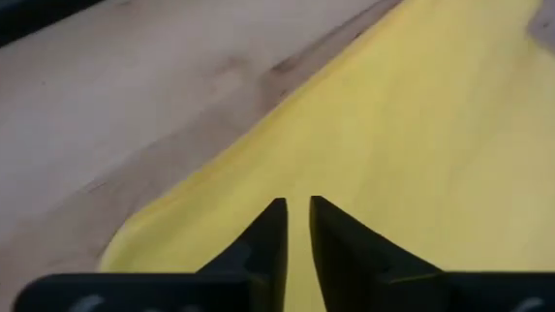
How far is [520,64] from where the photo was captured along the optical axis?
8.55 inches

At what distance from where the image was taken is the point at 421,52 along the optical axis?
0.207 meters

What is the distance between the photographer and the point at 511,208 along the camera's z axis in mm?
180

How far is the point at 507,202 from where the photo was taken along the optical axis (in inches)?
7.11

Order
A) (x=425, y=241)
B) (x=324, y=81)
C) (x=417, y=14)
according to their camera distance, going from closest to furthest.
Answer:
(x=425, y=241) → (x=324, y=81) → (x=417, y=14)

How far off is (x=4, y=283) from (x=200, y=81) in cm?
12.9

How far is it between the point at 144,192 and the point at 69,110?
0.196ft

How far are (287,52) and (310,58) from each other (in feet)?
0.048

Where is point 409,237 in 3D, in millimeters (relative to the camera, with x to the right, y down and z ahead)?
(68, 42, 164)

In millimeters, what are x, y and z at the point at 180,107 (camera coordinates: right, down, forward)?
(-52, -26, 168)

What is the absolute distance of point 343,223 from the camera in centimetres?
8.3

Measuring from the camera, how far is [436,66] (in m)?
0.205

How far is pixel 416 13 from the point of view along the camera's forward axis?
0.218 metres

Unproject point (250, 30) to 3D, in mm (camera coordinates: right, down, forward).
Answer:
(-17, -77, 191)

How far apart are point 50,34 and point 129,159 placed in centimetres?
8.8

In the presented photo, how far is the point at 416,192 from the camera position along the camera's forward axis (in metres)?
0.174

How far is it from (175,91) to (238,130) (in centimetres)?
4.1

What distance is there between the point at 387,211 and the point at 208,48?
0.446 ft

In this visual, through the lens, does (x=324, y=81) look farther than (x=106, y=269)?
Yes

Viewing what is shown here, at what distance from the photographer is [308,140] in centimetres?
17.4

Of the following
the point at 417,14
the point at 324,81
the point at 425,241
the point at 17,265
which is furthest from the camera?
the point at 417,14

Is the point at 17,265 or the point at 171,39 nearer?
the point at 17,265
